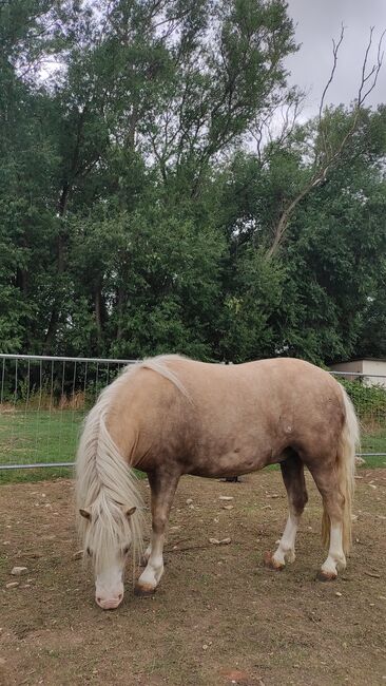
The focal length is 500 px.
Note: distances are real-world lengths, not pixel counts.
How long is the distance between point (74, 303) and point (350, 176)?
12793 mm

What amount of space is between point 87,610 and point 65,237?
14602 mm

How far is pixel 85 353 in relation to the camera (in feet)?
49.9

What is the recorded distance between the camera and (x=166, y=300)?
1531 cm

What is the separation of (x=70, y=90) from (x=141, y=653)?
17.1m

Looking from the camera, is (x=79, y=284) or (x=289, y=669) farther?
(x=79, y=284)

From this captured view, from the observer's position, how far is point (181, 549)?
399 cm

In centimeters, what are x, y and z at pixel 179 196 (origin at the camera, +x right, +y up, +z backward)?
(-45, 498, -1692)

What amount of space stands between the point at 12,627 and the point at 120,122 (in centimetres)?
1650

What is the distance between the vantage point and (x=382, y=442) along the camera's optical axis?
28.6 ft

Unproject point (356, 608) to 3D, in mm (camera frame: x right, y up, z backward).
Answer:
(1025, -1657, -3100)

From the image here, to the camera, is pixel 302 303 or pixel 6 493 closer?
pixel 6 493

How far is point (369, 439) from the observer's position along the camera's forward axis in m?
8.76

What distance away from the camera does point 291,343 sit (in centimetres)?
1888

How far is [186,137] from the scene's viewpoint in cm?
1897

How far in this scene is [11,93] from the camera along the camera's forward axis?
48.9 feet

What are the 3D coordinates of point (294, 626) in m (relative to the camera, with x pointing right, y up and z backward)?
(0.58, -1.62, -2.83)

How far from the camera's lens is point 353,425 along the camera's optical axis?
3.76m

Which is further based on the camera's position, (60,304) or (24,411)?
(60,304)

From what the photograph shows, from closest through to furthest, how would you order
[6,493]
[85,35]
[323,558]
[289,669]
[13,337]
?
[289,669]
[323,558]
[6,493]
[13,337]
[85,35]

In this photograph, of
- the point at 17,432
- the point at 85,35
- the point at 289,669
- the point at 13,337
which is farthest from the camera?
the point at 85,35

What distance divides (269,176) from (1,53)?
33.4 ft

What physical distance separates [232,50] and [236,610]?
771 inches
